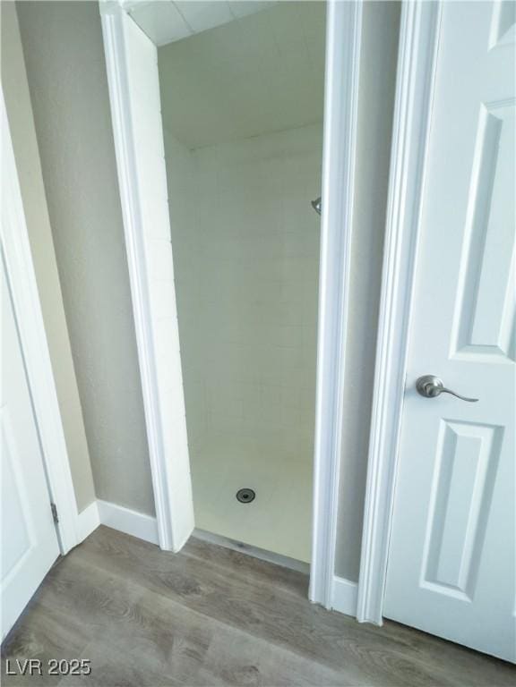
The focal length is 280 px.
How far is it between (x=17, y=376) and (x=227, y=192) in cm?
162

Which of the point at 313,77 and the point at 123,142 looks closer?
the point at 123,142

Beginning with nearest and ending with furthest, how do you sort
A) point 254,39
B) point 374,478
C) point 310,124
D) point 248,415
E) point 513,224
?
1. point 513,224
2. point 374,478
3. point 254,39
4. point 310,124
5. point 248,415

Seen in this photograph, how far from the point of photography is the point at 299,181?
1797 mm

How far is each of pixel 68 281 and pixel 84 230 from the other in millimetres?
236

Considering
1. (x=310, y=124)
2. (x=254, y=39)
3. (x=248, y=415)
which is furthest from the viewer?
(x=248, y=415)

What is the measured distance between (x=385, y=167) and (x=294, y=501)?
5.93 feet

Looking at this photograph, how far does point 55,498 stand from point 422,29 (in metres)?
1.99

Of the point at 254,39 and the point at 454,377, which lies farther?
the point at 254,39

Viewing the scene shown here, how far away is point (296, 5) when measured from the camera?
3.16ft

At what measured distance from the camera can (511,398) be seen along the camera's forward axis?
77cm

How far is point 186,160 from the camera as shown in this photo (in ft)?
6.39

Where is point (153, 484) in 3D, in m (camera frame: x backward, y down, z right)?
(-1.27, 0.63, -0.46)

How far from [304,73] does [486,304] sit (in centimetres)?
131

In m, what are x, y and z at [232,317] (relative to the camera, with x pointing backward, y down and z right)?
(-2.12, -0.20, -0.19)

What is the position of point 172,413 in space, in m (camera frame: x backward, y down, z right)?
(-1.24, 0.31, -0.37)

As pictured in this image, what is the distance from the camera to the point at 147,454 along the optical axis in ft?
4.19

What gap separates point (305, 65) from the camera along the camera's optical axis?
124cm

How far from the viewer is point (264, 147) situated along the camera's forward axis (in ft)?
6.00

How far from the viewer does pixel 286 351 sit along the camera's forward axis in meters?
2.04

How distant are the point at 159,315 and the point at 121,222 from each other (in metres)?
0.37

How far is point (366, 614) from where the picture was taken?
1.04 m
